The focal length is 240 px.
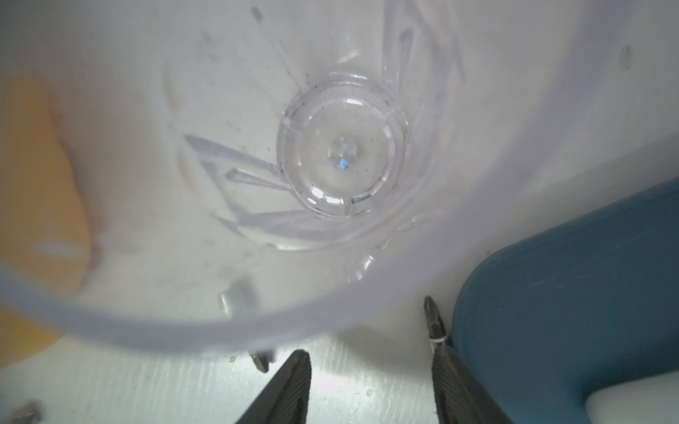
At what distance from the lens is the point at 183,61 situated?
12.0 cm

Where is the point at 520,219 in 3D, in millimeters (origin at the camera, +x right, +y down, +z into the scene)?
(78, 1, 107)

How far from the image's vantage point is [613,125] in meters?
0.10

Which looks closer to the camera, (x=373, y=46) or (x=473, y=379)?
(x=473, y=379)

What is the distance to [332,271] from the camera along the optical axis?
0.12 meters

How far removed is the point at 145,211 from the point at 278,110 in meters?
0.08

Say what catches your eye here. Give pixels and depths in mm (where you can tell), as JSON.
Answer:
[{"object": "dark-blue board", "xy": [568, 294], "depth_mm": 105}, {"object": "clear plastic cup", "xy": [344, 154]}]

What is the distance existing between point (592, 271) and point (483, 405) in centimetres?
8.7

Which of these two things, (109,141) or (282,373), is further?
(109,141)

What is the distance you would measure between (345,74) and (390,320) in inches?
4.38

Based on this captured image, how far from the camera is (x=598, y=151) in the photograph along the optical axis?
4.12 inches

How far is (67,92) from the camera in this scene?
124mm

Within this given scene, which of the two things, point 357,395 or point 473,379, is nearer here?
point 473,379

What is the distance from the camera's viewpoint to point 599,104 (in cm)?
10.5

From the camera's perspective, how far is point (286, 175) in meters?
0.12

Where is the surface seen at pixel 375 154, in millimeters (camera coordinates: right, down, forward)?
(13, -28, 112)

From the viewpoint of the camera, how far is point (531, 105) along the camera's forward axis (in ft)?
0.35

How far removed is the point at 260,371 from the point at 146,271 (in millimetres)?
76
